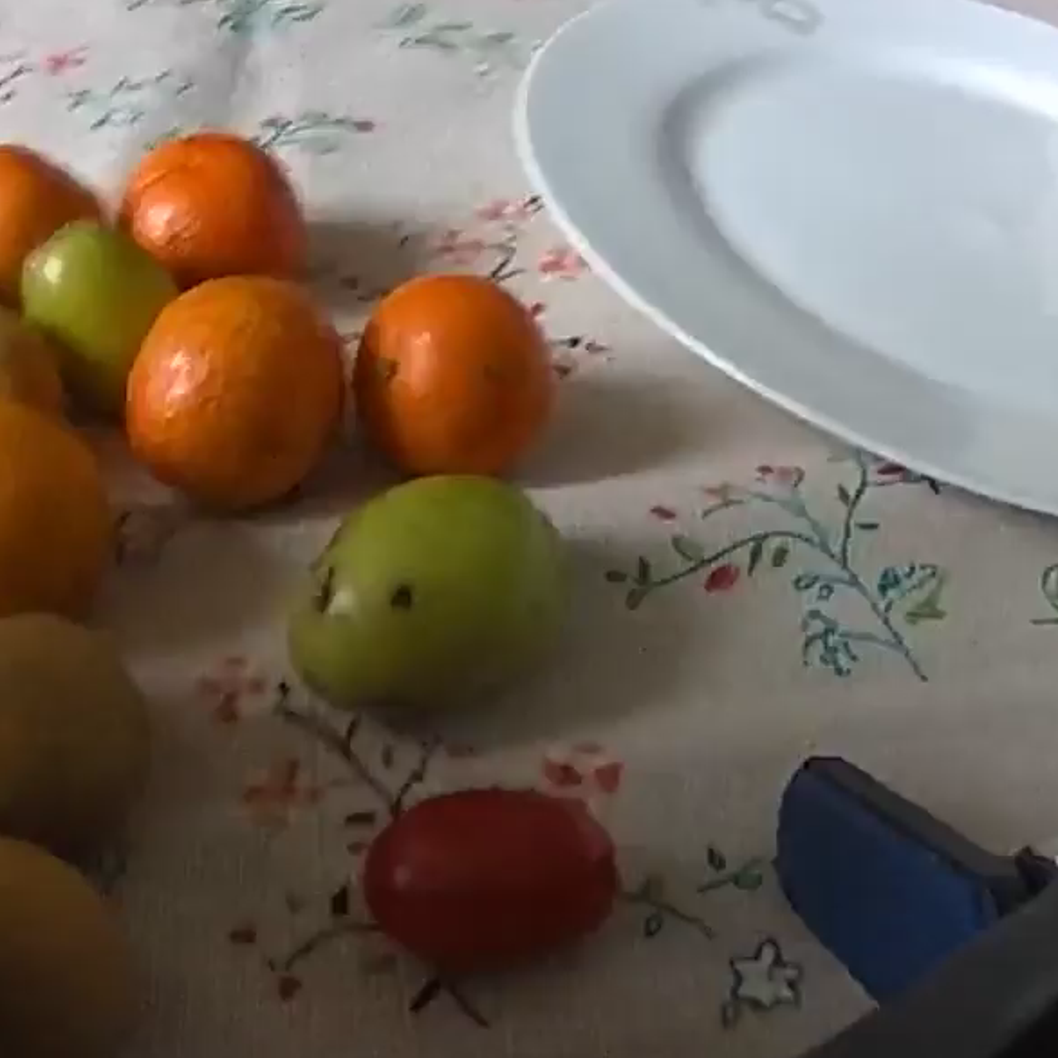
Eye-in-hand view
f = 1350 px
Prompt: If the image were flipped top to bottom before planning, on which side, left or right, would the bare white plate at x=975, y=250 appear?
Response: Right.

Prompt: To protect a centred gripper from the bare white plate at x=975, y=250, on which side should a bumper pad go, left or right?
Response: Right.

